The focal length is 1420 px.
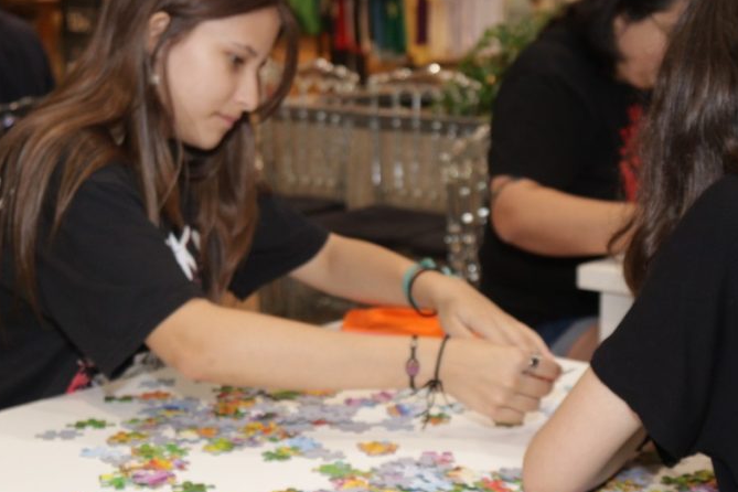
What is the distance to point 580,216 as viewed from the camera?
3306 mm

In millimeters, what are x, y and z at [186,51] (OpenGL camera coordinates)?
(-306, 328, -2403)

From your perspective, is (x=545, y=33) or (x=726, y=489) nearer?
(x=726, y=489)

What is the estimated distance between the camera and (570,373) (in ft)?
8.39

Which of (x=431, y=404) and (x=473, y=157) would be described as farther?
(x=473, y=157)

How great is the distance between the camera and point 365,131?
5831mm

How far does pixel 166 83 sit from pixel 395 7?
8177 mm

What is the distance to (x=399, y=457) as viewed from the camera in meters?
2.05

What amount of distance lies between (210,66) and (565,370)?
84cm

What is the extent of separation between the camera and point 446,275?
262 cm

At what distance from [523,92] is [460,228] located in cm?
97

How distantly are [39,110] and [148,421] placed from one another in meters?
0.59

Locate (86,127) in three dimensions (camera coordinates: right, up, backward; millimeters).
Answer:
(-462, 194, -2337)

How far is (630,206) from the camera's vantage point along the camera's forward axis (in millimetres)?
2964

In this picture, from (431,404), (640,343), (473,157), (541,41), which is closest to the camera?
(640,343)

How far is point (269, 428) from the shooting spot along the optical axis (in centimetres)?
219

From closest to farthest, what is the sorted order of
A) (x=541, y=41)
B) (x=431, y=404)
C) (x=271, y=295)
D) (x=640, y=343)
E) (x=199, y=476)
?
(x=640, y=343) < (x=199, y=476) < (x=431, y=404) < (x=541, y=41) < (x=271, y=295)

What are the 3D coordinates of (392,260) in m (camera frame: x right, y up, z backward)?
(0.05, -0.03, -2.75)

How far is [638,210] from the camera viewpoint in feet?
6.46

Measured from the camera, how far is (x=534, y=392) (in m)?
2.07

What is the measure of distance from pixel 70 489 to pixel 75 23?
24.1 feet

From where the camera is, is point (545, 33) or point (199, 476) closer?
point (199, 476)

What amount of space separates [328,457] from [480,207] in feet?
7.56
